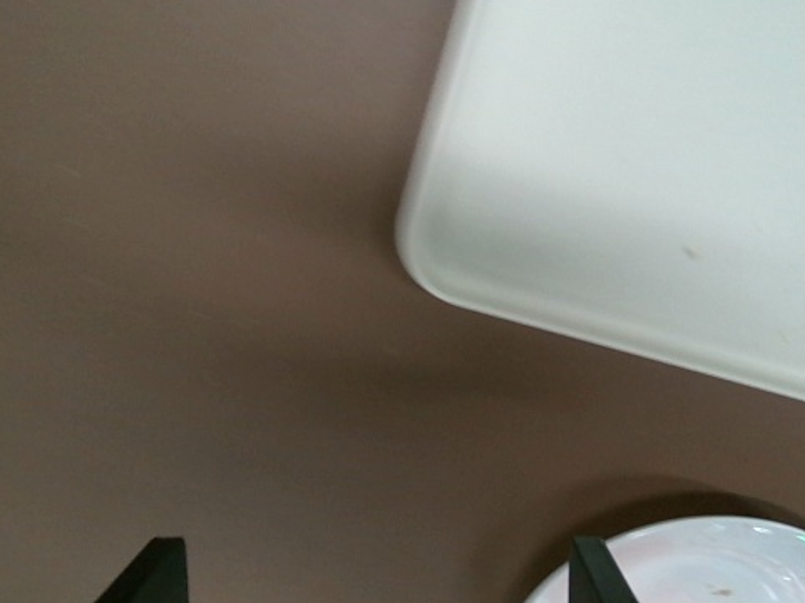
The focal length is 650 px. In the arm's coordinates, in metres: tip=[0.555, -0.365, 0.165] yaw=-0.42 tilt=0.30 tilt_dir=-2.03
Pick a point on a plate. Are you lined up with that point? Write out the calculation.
Plate: at (774, 590)
Going straight down, the gripper lands at: (402, 298)
Gap right in the picture ≈ 0.213 m
Gap up in the picture ≈ -0.181 m
Picture right, in the arm's axes = (cos(yaw), sin(yaw)) = (cos(-0.42), sin(-0.42)) = (0.913, -0.408)
Picture up, in the arm's axes = (-sin(yaw), cos(yaw)) = (0.408, 0.913)
Move = gap right × picture right + gap up × picture up = 0.213 × (0.913, -0.408) + (-0.181) × (0.408, 0.913) = (0.121, -0.252) m
Target = tip + move = (0.555, -0.365) + (0.121, -0.252) = (0.676, -0.617) m
Distance to move = √(0.121² + (-0.252)²) = 0.280 m
Lined up (within 0.02 m)? 0.280 ≥ 0.02, so no
